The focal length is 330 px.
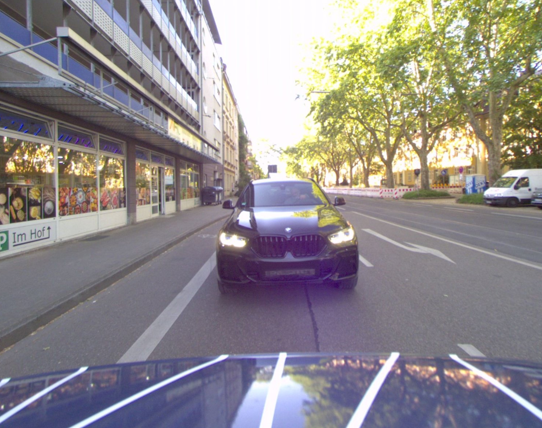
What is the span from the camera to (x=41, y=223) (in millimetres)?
7698

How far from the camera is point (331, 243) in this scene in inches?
170

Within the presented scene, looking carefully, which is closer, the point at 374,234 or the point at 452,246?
the point at 452,246

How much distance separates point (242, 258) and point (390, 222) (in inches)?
429

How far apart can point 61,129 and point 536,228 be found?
576 inches

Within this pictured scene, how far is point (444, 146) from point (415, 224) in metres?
44.7

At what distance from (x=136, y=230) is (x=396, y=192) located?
29.7 m

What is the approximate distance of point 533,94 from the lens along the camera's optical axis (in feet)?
94.1

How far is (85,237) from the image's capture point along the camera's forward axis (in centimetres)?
953

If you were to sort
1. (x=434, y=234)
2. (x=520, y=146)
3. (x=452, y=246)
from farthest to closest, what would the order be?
(x=520, y=146) → (x=434, y=234) → (x=452, y=246)

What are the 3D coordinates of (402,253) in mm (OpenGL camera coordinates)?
(3128, -900, -7779)

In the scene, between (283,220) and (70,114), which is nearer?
(283,220)

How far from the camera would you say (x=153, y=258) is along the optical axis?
7.73 m

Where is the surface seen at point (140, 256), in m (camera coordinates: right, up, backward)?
(-2.95, -0.94, -7.81)

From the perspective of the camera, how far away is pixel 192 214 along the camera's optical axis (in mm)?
18371

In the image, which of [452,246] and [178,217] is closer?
[452,246]

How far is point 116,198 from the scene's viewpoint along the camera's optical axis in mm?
11350

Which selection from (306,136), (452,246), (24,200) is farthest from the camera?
(306,136)

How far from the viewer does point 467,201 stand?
23977 mm

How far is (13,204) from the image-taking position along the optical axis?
6855 millimetres

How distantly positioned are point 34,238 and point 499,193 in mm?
22912

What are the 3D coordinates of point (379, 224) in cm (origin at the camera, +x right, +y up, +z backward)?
(442, -38, -1329)

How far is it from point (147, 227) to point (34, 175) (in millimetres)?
17448
